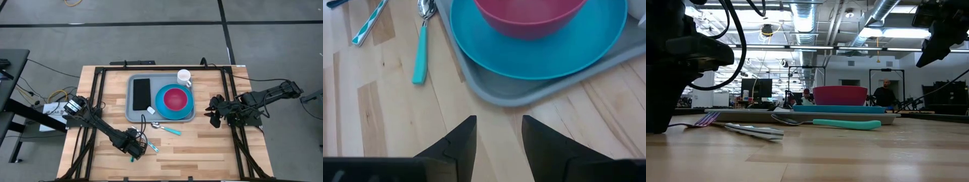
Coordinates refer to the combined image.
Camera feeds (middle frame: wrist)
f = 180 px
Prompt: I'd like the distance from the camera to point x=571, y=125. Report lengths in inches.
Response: 9.1 in.

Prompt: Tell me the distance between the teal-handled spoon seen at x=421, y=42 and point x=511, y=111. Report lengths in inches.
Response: 7.6 in.

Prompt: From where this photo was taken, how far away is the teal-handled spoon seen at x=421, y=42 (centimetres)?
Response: 30.3 cm.

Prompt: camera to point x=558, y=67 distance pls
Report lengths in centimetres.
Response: 24.7 cm.

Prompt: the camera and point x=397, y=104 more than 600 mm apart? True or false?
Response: False.

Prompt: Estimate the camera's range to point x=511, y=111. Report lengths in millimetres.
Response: 249 mm.

